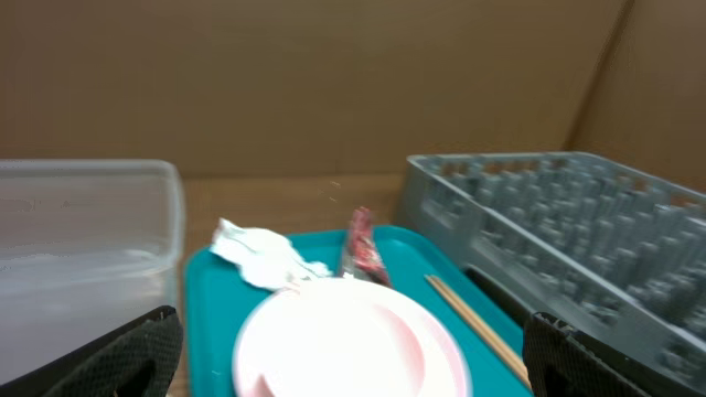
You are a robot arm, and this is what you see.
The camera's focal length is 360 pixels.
The in-plane displacement between the gripper axis and the wooden chopstick located at <505, 353> amounts to 15 centimetres right and 21 centimetres down.
Compared with the fingertips, the teal tray located at <222, 298> sits off to the side by 13 centimetres left.
In this image, the depth of the wooden chopstick located at <505, 353> is roughly 34 centimetres.
Projected onto the approach axis, the distance from the fingertips to the teal tray located at <222, 298> comes to 20 centimetres.
